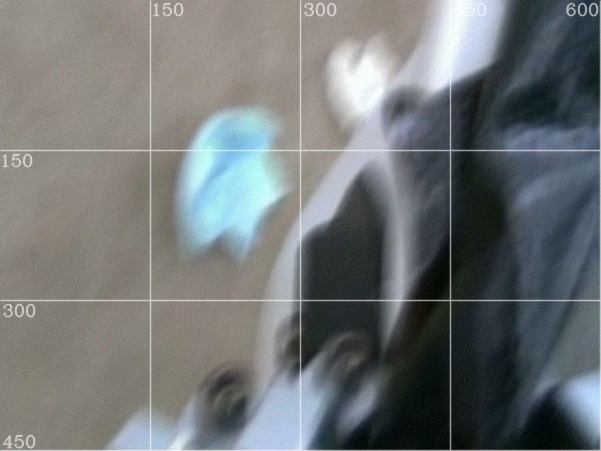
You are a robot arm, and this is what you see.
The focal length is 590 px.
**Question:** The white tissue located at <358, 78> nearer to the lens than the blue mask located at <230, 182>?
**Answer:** No.

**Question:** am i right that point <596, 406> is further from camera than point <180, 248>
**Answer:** No.

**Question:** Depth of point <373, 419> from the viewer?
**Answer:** 9.7 cm.

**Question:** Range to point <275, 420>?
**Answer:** 8.5 cm.

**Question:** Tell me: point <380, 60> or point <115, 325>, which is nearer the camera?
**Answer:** Point <115, 325>.

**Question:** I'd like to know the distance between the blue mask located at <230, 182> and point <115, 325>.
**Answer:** 13.2 cm.

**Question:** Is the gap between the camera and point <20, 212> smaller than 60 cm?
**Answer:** Yes.

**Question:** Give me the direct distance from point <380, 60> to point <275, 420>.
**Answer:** 62.4 cm.

